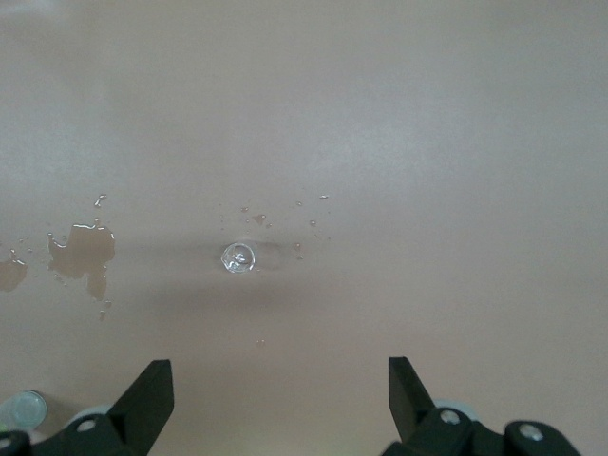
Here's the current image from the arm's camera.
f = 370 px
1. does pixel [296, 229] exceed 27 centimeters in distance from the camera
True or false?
true
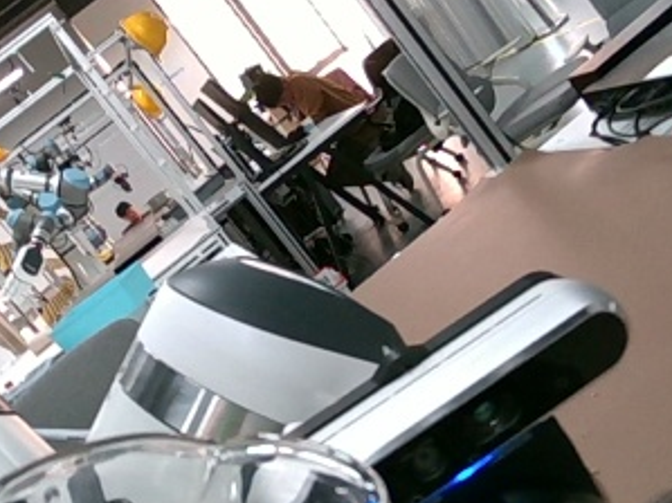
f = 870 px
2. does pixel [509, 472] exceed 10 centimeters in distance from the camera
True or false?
true
